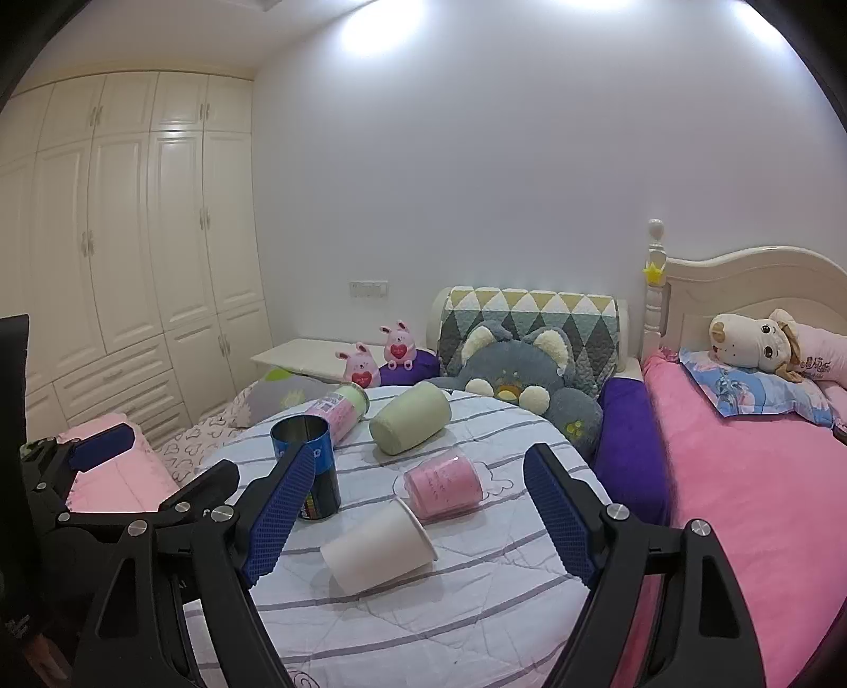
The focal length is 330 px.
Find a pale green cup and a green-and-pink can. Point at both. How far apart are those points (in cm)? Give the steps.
Pale green cup: pixel (411, 424), depth ≈ 42.5 cm
Green-and-pink can: pixel (339, 413), depth ≈ 45.1 cm
Difference across the image ≈ 10.2 cm
Depth difference = 45.1 − 42.5 = 2.6 cm
Straight-line distance = √(difference across the image² + depth difference²) = √(10.2² + 2.6²) = 10.5 cm
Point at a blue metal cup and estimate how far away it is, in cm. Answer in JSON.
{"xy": [325, 487], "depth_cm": 31.4}
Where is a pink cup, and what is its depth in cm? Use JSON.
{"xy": [445, 487], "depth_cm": 30.4}
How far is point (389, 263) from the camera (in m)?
1.439
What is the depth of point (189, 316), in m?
1.543
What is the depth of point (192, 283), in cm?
152.5
